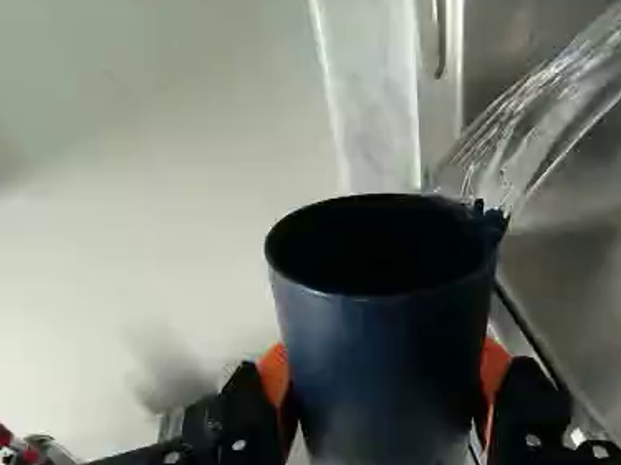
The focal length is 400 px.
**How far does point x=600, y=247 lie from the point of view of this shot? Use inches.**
Close to 11.9 in.

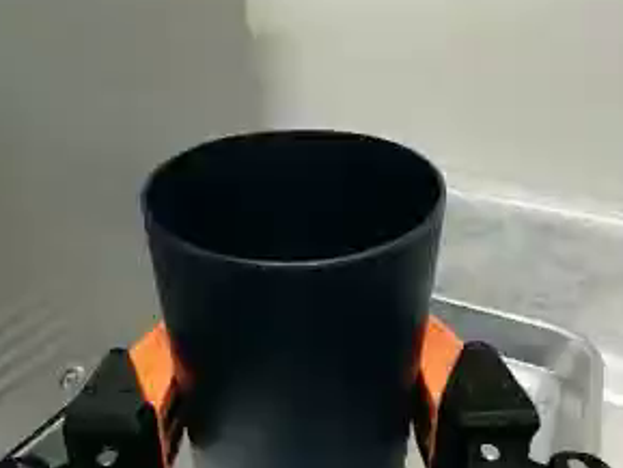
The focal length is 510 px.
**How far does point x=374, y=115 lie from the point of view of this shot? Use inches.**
Close to 15.1 in.

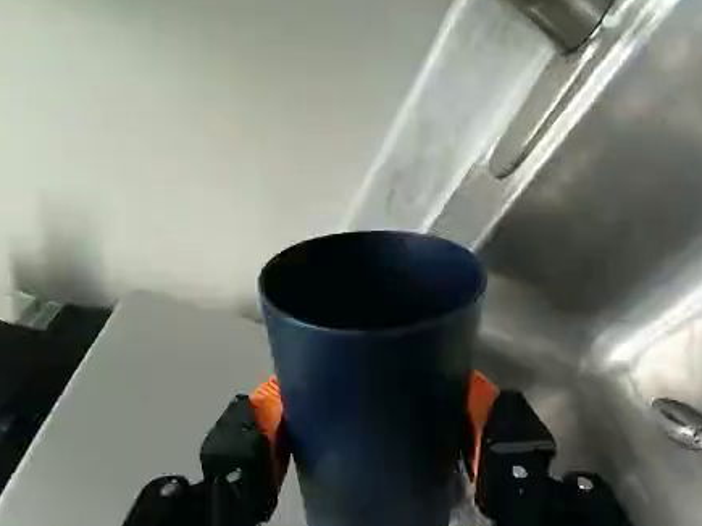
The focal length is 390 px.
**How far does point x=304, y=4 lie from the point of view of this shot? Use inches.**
Close to 15.8 in.

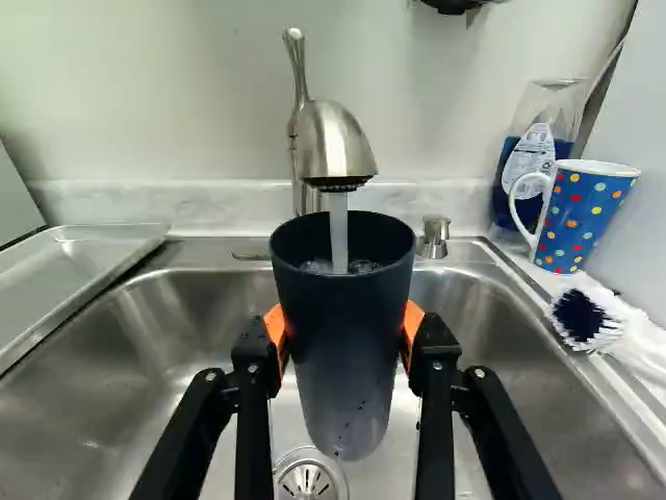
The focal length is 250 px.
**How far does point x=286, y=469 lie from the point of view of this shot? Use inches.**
Close to 13.3 in.

